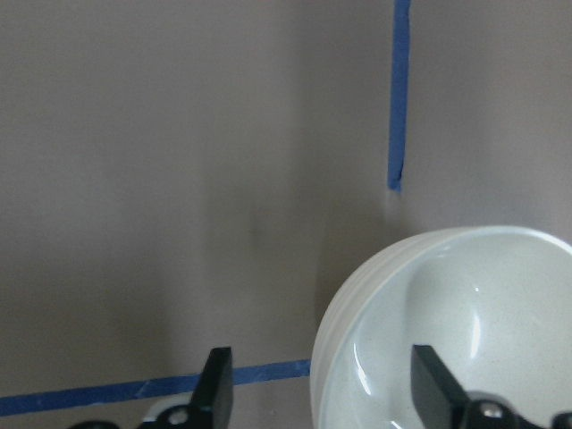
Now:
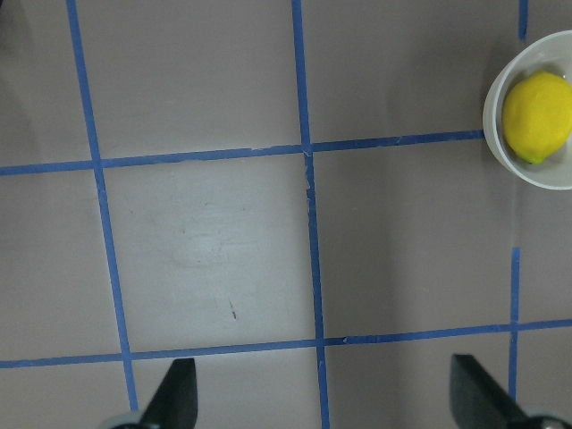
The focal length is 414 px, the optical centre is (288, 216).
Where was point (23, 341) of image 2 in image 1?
out of view
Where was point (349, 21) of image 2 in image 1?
[100, 153]
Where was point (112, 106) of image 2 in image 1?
out of view
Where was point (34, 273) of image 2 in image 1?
out of view
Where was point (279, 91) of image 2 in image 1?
out of view
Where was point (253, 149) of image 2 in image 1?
out of view
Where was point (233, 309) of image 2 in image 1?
out of view
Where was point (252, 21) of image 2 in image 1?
out of view
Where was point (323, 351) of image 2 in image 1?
out of view
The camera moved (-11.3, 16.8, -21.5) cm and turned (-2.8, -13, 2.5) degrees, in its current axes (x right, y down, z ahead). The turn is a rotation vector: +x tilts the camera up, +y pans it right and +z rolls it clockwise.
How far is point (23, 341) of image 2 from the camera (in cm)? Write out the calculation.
Same point in image 1: out of view, so can't triangulate
Depth by eye: about 50.6 cm
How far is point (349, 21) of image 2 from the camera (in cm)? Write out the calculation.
Same point in image 1: (100, 153)
Lens distortion: small
Without the rotation = (100, 153) rotated by (2.8, 13, -2.5) degrees = (201, 143)
Shift in x = 201 - 349 = -148 px
Pixels from centre = 201 - 288 = -87 px
Depth = (focal length * move right - pixels from centre * move ahead) / shift = (414 * (-11.3) - (-87) * (-21.5)) / (-148) = (-4678.2 - 1870.5) / (-148) = -6548.7 / (-148) = 44.2 cm
